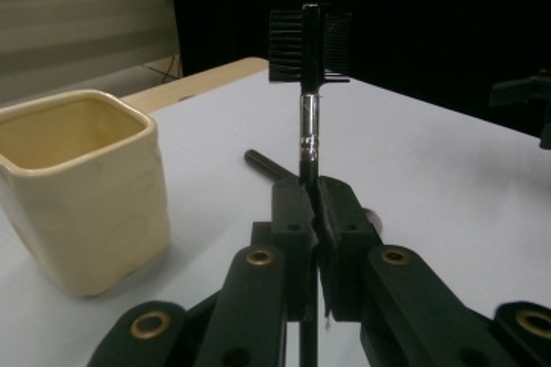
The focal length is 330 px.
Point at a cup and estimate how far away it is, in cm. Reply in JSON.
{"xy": [63, 147], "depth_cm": 22.9}
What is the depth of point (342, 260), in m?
0.077
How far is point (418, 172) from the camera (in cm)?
39.0
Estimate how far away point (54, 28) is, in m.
1.266
